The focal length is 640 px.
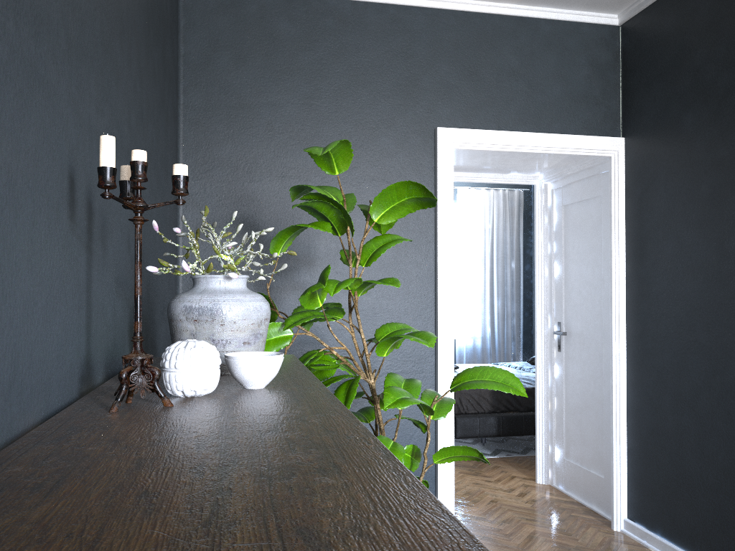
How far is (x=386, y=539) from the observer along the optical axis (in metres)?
0.48

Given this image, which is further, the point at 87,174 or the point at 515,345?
the point at 515,345

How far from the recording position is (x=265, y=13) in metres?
3.33

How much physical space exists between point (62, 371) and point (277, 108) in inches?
97.7

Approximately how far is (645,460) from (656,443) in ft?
0.49

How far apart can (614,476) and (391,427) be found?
137 centimetres

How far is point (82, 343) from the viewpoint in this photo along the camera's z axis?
1.24 m

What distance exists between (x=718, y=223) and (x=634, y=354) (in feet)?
3.05

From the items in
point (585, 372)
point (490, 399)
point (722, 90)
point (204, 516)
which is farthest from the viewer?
point (490, 399)

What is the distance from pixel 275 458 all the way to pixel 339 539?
0.83 ft

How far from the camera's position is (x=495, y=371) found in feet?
7.29

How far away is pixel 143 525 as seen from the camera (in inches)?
19.9

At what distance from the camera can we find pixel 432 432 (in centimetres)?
347

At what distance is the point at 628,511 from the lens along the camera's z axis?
3650mm

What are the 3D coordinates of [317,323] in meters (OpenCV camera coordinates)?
(-0.26, 0.20, 3.35)

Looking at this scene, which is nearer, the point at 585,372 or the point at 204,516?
the point at 204,516

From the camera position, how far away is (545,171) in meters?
4.47

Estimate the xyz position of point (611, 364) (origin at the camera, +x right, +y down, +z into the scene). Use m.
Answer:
(1.42, 0.46, 3.70)

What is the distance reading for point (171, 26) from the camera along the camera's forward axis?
291cm

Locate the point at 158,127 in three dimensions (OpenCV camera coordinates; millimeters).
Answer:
(-794, -601, 2416)

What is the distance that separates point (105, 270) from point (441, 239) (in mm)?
2253

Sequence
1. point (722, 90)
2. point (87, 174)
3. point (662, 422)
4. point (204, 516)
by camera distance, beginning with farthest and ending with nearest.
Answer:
point (662, 422) > point (722, 90) > point (87, 174) > point (204, 516)
